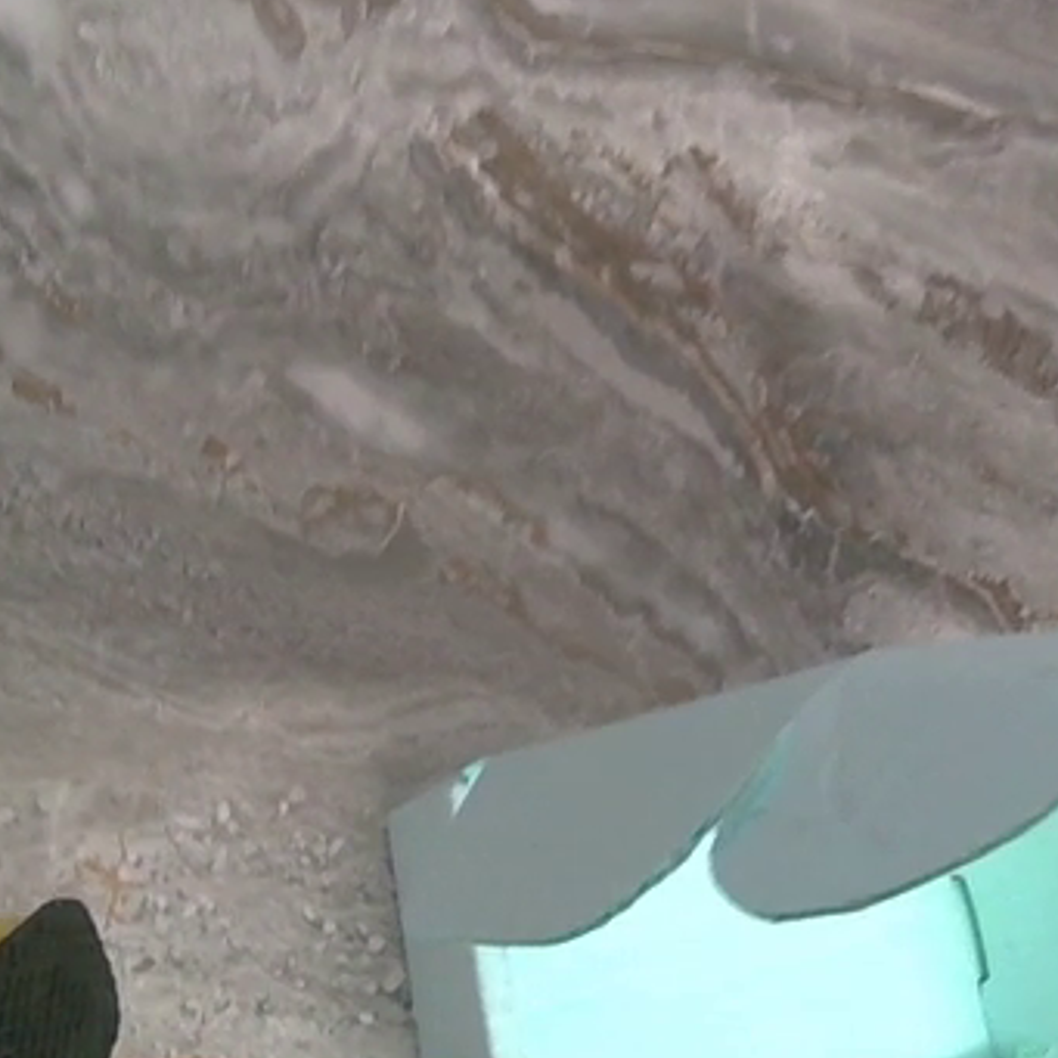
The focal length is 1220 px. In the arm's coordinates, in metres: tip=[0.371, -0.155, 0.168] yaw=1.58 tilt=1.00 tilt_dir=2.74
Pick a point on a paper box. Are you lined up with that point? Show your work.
Paper box: pixel (771, 985)
Where the gripper would land if lowered vertically: (220, 1045)
Gap right in the picture ≈ 0.116 m
Gap up in the picture ≈ 0.015 m
Picture right, in the arm's axes = (cos(yaw), sin(yaw)) = (cos(1.58), sin(1.58)) = (-0.009, 1.000)
Picture up, in the arm's axes = (-sin(yaw), cos(yaw)) = (-1.000, -0.009)
Move = gap right × picture right + gap up × picture up = 0.116 × (-0.009, 1.000) + 0.015 × (-1.000, -0.009) = (-0.016, 0.116) m
Goal = tip + move = (0.371, -0.155) + (-0.016, 0.116) = (0.355, -0.039) m
Length of the move = √((-0.016)² + 0.116²) = 0.117 m
Lined up (within 0.02 m)? 0.117 ≥ 0.02, so no
